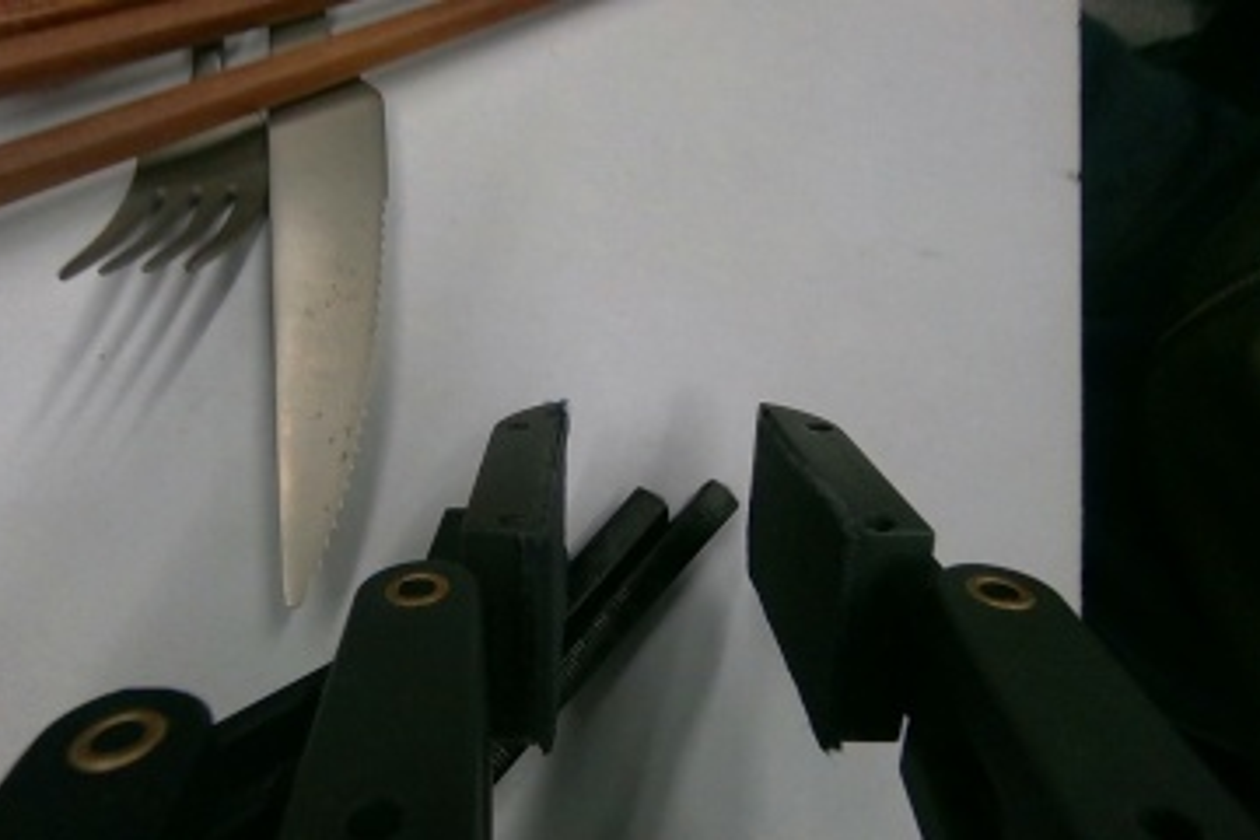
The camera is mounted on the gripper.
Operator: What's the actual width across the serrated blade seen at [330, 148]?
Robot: 0.015 m
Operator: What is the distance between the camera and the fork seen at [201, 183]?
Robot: 0.134 m
